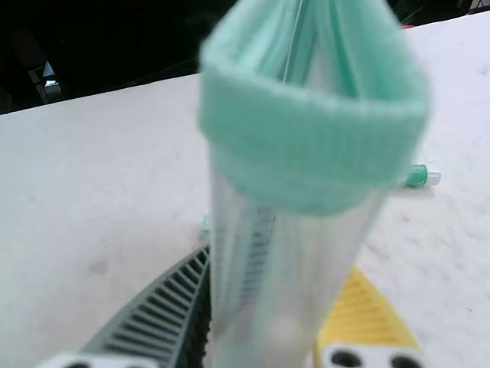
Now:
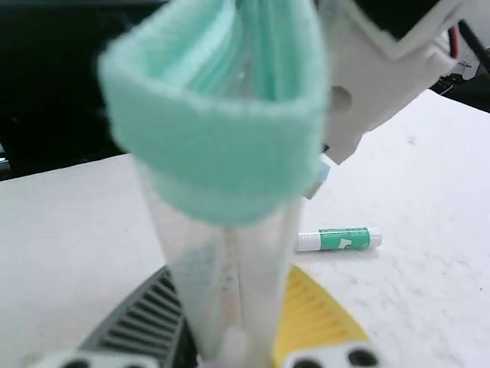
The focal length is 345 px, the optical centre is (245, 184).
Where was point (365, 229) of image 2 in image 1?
[423, 166]
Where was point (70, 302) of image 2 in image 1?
[124, 222]
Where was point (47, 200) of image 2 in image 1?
[97, 123]
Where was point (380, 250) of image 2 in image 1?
[437, 189]
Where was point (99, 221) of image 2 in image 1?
[147, 147]
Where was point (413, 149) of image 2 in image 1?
[484, 80]
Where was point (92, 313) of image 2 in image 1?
[145, 233]
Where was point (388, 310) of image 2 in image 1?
[441, 251]
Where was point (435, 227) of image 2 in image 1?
out of view
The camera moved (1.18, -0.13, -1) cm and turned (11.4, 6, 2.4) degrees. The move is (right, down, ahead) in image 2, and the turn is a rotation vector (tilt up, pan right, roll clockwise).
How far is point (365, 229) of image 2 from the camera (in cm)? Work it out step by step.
In image 1: (423, 166)
Lens distortion: small
Corrected for the turn = (423, 166) rotated by (-11.4, -6, -2.4) degrees = (381, 228)
Shift in x = 381 - 365 = 16 px
Pixels from centre = 381 - 245 = 136 px
Depth = (focal length * move right - pixels from centre * move ahead) / shift = (345 * 1.18 - 136 * (-1)) / 16 = (407.1 - (-136)) / 16 = 543.1 / 16 = 33.9 cm
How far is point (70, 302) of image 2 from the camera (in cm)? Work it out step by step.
In image 1: (124, 222)
Lens distortion: small
Corrected for the turn = (124, 222) rotated by (-11.4, -6, -2.4) degrees = (78, 304)
Shift in x = 78 - 70 = 8 px, too small to triangulate
Estimated depth ≈ 29.1 cm
